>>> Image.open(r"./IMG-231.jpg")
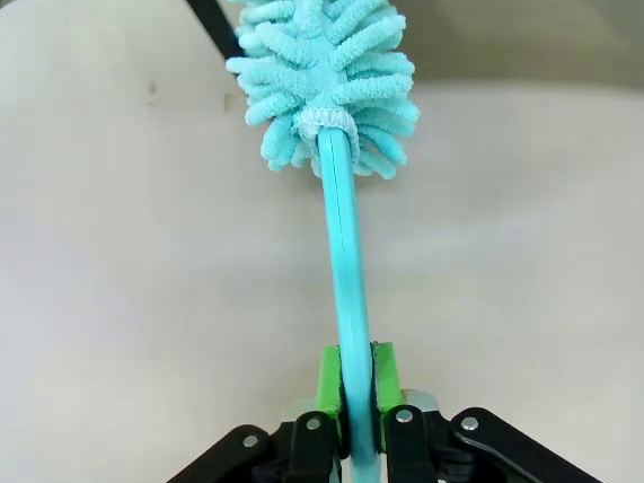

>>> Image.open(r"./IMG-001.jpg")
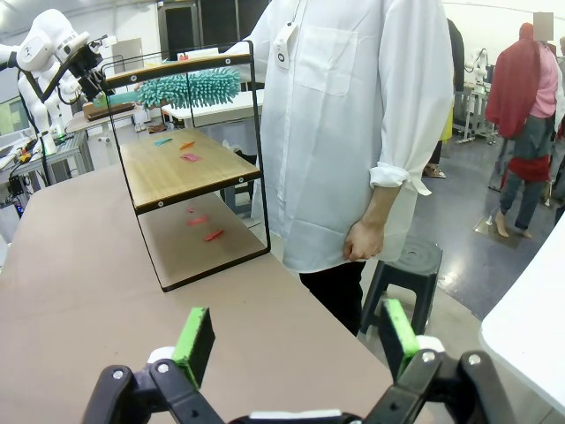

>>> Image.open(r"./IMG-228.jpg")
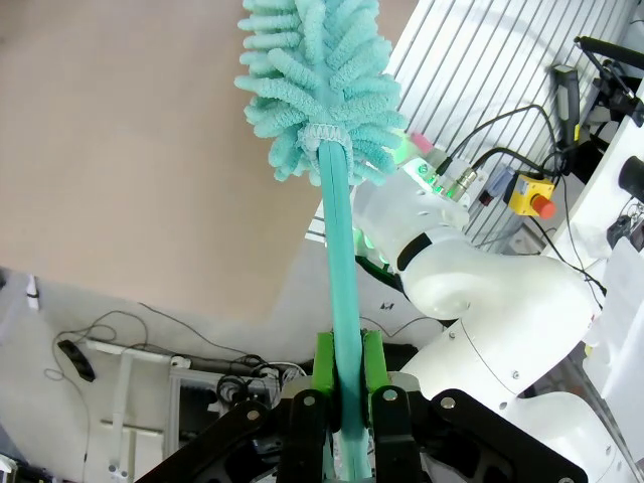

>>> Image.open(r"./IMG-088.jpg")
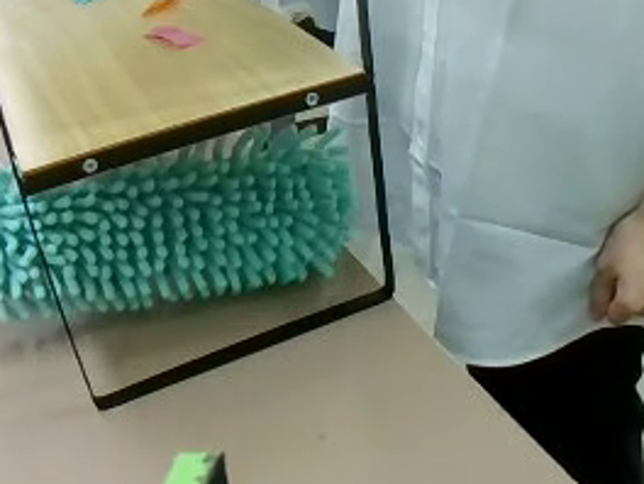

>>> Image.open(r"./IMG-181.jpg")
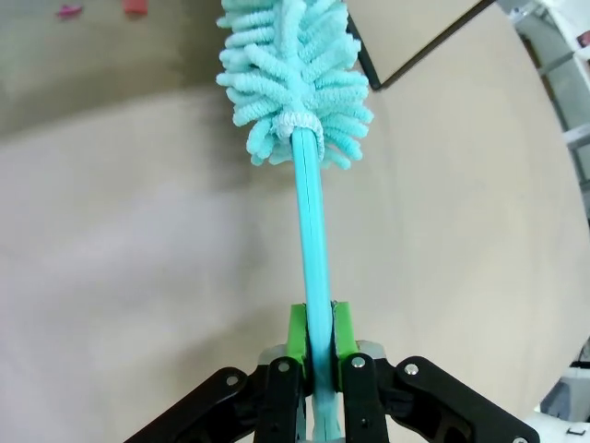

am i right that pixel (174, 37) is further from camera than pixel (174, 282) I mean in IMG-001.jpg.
Yep.
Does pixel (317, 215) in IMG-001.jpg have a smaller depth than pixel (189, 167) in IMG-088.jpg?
Nope.
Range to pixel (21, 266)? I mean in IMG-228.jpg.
15.5 in.
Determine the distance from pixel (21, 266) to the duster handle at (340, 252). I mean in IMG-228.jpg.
20.4 in.
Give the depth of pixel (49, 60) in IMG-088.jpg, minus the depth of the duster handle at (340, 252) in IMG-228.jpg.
17.9 in.
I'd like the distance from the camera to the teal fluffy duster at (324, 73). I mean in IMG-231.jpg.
5.2 in.
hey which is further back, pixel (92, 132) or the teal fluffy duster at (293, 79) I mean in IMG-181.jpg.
Pixel (92, 132).
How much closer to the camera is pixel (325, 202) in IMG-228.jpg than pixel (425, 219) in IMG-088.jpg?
25.0 in.
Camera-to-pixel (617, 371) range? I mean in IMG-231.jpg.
8.0 in.
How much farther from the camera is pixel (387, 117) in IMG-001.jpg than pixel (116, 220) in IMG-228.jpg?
6.1 in.
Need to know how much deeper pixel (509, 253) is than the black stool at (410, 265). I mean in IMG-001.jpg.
19.9 in.
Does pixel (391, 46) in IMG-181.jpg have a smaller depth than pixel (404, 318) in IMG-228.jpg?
Yep.
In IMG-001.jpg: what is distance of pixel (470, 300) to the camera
55.9 in.
